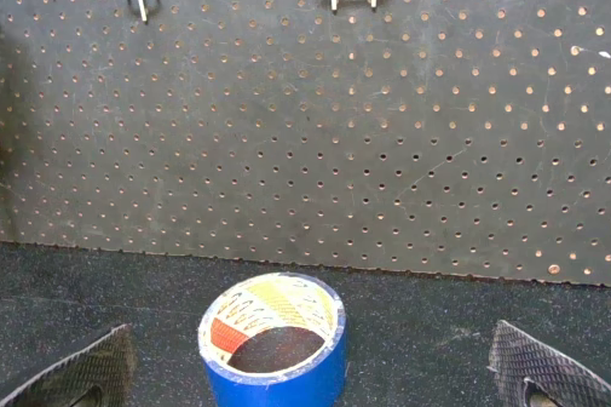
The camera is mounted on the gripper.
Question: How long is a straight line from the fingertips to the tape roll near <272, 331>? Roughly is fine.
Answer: The tape roll near <272, 331> sits 22cm from the gripper's fingertips.

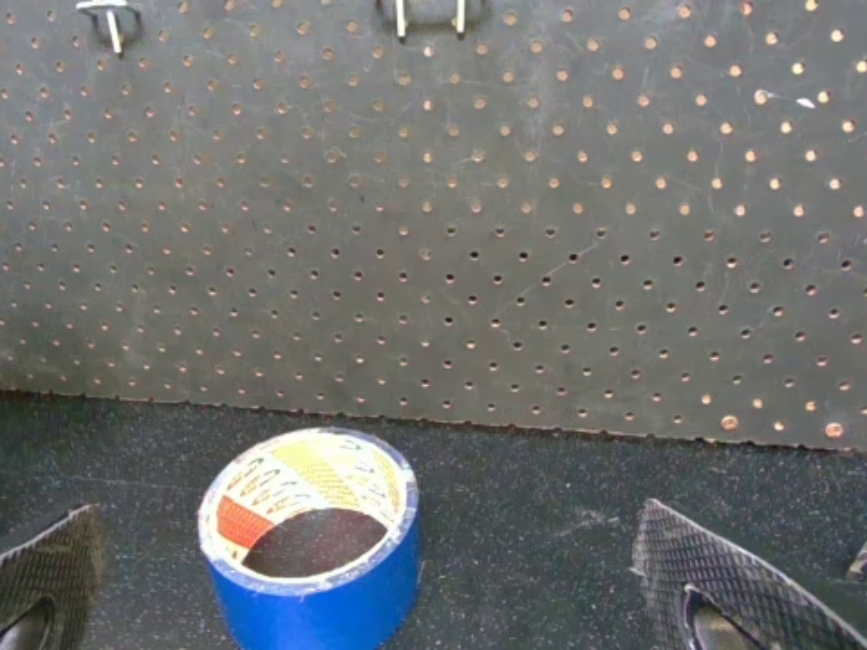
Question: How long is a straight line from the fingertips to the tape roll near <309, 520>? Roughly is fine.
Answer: The tape roll near <309, 520> sits 21cm from the gripper's fingertips.

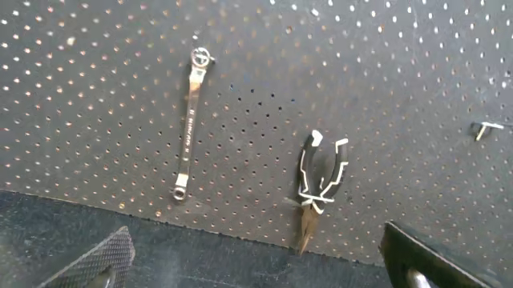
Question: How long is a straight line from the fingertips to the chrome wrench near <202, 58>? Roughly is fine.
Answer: The chrome wrench near <202, 58> sits 26cm from the gripper's fingertips.

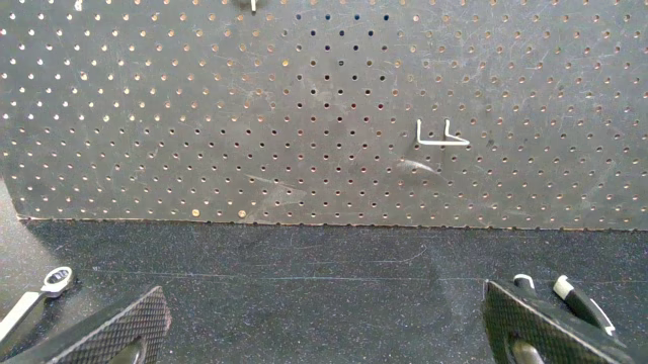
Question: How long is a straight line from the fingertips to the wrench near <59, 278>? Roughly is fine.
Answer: The wrench near <59, 278> sits 31cm from the gripper's fingertips.

